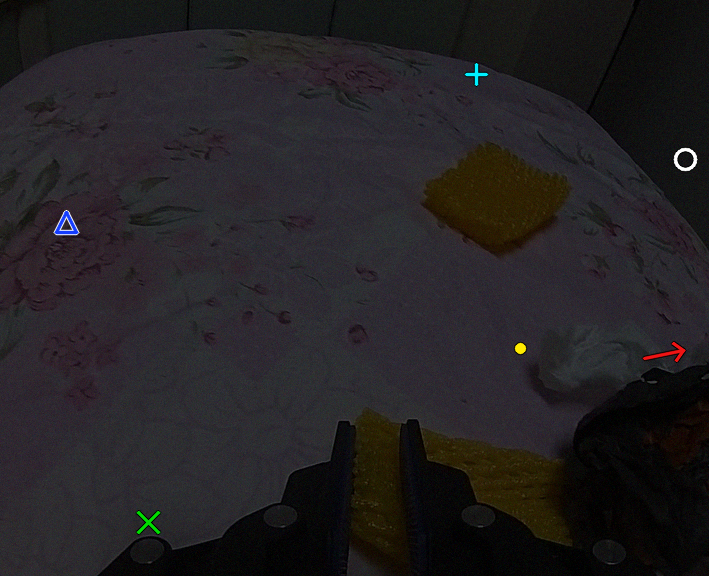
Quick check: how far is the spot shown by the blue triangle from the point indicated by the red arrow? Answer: 13.5 inches
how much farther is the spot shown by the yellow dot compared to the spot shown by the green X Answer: 2.8 inches
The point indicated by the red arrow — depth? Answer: 7.6 inches
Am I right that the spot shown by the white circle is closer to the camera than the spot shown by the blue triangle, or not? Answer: No
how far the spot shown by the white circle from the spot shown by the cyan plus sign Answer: 79.2 inches
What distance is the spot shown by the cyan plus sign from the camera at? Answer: 16.2 inches
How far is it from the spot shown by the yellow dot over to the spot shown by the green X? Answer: 6.2 inches
